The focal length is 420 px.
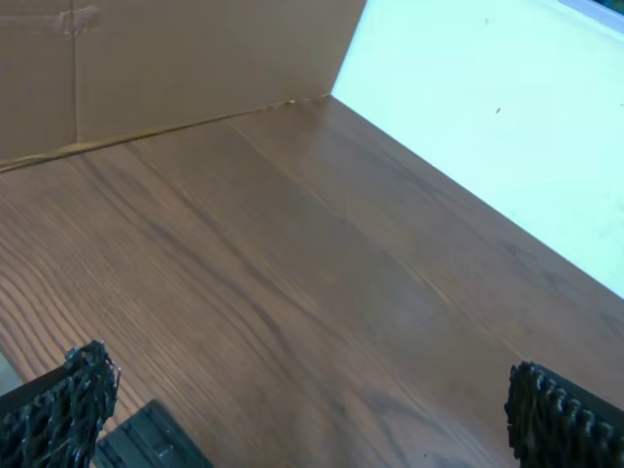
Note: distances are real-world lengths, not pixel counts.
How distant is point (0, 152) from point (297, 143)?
45.3cm

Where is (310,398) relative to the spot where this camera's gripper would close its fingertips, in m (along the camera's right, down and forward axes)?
(-0.001, 0.135, 0.337)

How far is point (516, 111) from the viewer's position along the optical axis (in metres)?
0.772

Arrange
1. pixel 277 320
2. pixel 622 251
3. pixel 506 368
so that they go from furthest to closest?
pixel 622 251 > pixel 506 368 > pixel 277 320

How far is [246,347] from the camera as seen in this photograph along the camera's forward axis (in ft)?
1.474

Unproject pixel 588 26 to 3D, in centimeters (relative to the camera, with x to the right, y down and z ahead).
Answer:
(44.1, -33.1, 66.9)

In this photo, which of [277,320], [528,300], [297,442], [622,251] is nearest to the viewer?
[297,442]

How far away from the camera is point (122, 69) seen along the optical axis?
0.547m

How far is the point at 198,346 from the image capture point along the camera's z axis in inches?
17.03

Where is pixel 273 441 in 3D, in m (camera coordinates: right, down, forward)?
(-0.036, 0.192, 0.390)

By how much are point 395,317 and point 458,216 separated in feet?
1.058

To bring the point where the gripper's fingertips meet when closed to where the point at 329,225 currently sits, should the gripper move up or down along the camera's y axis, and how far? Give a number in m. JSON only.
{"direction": "up", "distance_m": 0.047}

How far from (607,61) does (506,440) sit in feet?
1.976

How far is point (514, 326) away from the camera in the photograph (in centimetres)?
61.9

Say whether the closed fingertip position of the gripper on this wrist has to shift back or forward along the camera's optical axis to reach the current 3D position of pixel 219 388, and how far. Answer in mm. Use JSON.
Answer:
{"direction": "forward", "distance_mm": 313}

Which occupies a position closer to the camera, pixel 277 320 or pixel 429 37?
pixel 277 320

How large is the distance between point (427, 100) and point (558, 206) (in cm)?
32.6

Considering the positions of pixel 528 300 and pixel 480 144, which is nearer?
pixel 528 300

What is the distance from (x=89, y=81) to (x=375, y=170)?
496 mm

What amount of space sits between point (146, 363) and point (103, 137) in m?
0.350

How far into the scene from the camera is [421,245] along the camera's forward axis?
2.254 ft

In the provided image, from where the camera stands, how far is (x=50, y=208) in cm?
49.4

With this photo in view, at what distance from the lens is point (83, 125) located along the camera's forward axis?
21.96 inches

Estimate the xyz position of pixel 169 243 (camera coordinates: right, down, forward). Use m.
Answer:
(-0.174, 0.012, 0.516)

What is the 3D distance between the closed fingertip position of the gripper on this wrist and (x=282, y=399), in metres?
0.354

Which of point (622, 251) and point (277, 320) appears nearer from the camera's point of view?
point (277, 320)

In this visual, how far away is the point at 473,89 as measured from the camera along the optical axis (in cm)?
80.2
